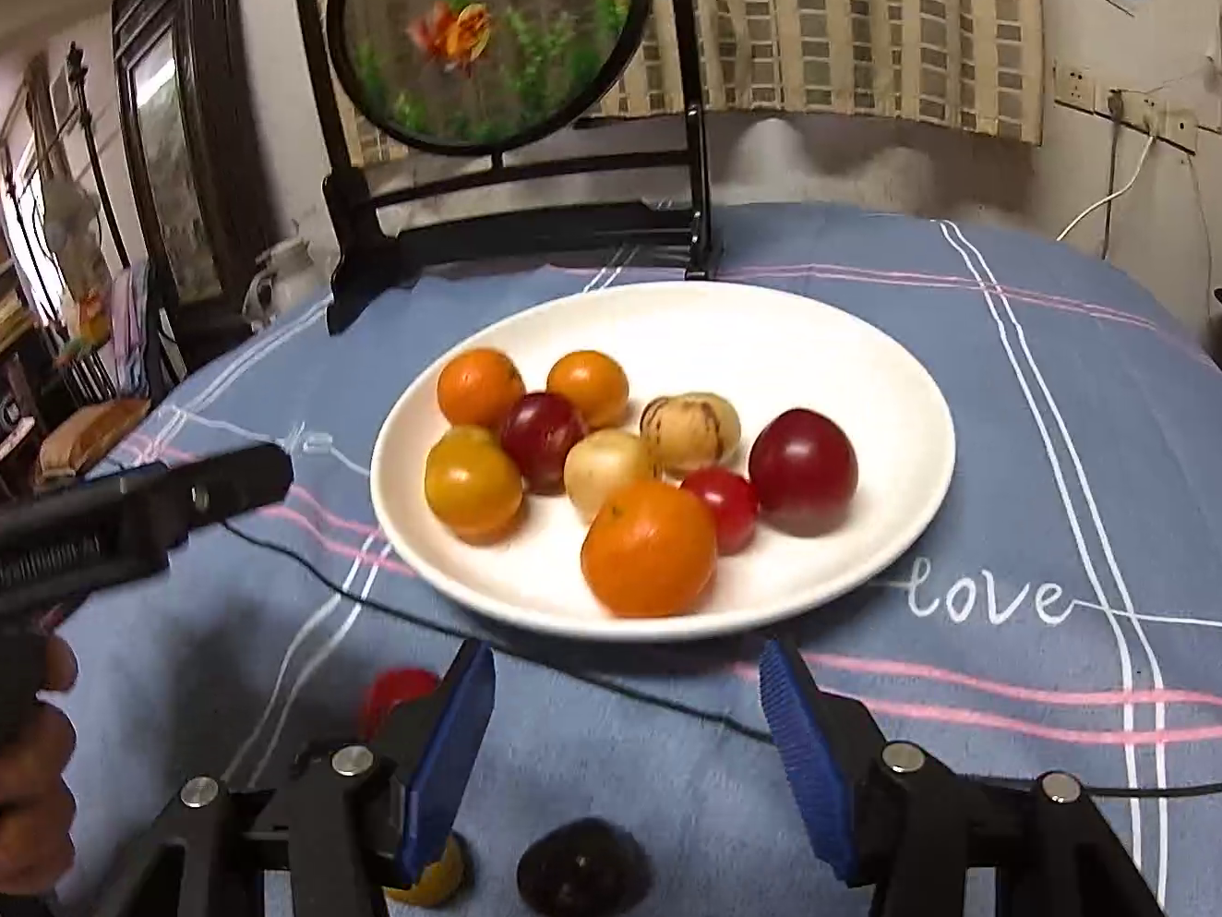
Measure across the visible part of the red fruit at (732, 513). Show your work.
Real span: about 3.0 cm
Edges: (706, 468), (749, 542)
Span in the image = sqrt((749 - 706)^2 + (542 - 468)^2) = 86 px
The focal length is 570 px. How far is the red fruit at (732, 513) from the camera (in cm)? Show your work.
Distance = focal length * real span / span in the image = 570 * 3.0 / 86 = 19.9 cm
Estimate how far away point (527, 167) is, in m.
0.403
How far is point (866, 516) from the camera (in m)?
0.202
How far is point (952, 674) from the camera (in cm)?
15.5
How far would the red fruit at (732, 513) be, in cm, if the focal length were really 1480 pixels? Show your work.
Distance = focal length * real span / span in the image = 1480 * 3.0 / 86 = 51.6 cm
